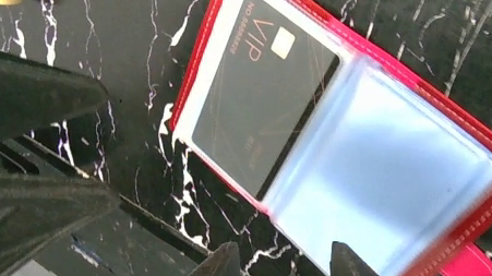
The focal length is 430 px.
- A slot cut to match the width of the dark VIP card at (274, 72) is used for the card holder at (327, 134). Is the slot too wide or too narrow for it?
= too narrow
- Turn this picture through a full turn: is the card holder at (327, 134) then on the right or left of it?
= right
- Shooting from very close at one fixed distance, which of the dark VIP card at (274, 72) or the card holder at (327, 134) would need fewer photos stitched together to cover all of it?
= the dark VIP card
